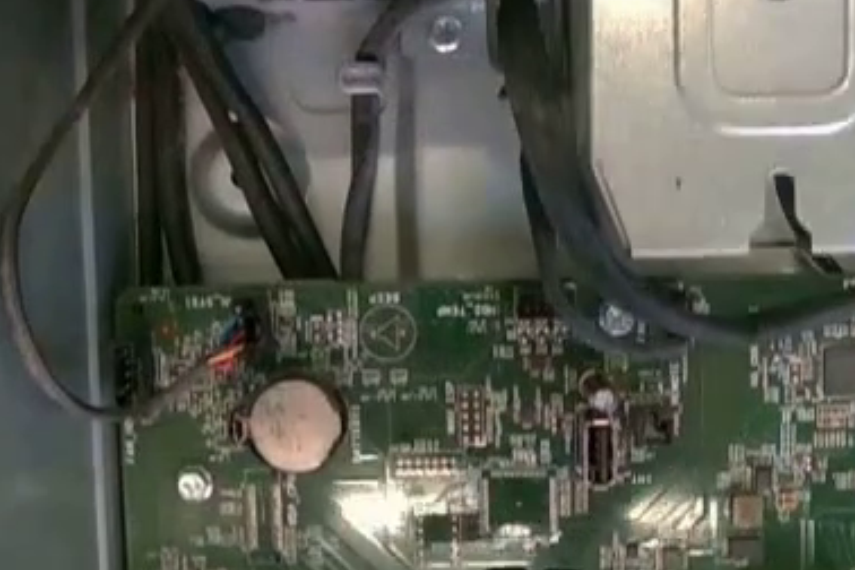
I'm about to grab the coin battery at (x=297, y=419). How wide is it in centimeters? 2.1
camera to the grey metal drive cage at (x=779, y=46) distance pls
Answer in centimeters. 11.4
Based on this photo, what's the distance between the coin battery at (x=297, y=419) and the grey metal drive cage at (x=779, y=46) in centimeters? 12.7
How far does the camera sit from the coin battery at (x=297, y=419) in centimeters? 19.3
